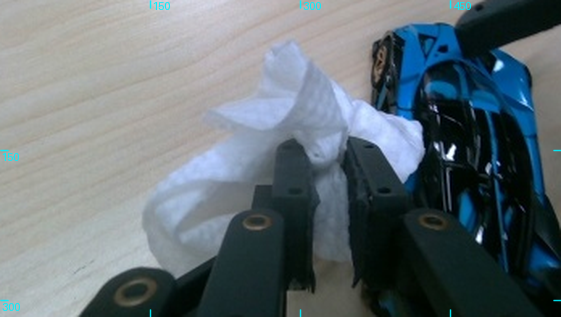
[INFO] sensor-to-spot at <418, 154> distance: 0.118 metres.
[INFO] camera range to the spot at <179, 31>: 0.166 metres.
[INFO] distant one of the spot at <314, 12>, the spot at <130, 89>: The spot at <314, 12>.
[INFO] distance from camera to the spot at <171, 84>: 0.154 metres.
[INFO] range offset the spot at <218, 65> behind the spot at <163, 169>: 0.023 metres.
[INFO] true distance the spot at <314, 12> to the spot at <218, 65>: 0.062 metres.
